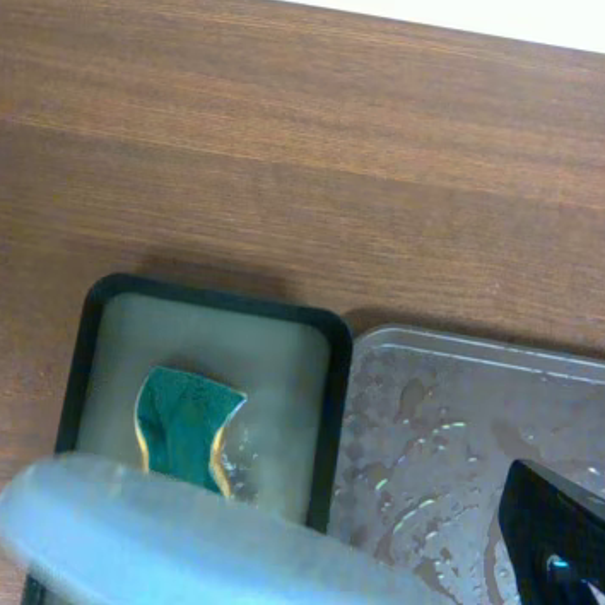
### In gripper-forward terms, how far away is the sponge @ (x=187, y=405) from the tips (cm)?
Looks like 24.0cm.

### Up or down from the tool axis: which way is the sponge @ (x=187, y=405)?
It's down.

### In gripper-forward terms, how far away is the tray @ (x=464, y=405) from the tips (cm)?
Looks like 27.6cm.

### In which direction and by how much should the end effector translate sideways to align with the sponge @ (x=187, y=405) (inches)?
1.2in left, approximately.

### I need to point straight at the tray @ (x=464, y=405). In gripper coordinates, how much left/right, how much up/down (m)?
Move the gripper 0.178m right and 0.189m down.

